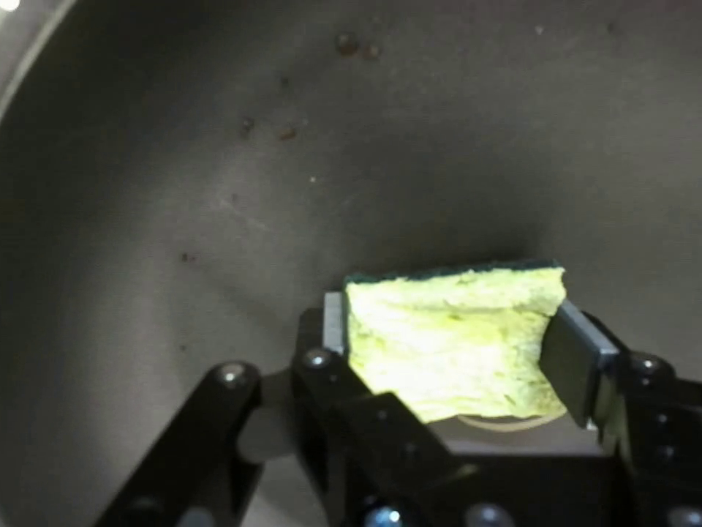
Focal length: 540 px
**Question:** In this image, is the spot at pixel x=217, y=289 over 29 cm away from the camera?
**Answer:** No

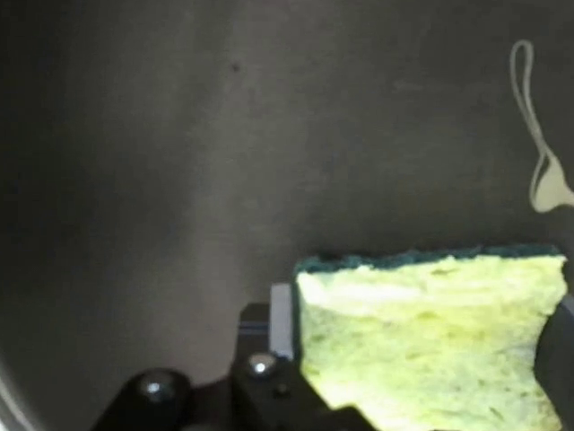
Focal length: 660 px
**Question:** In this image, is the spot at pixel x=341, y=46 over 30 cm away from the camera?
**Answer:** No

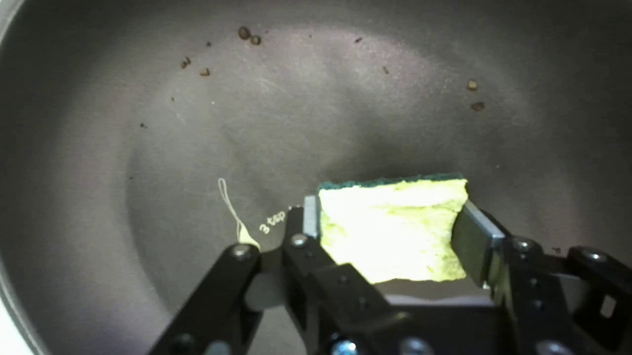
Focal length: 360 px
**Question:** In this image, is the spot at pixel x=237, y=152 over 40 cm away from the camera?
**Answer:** No

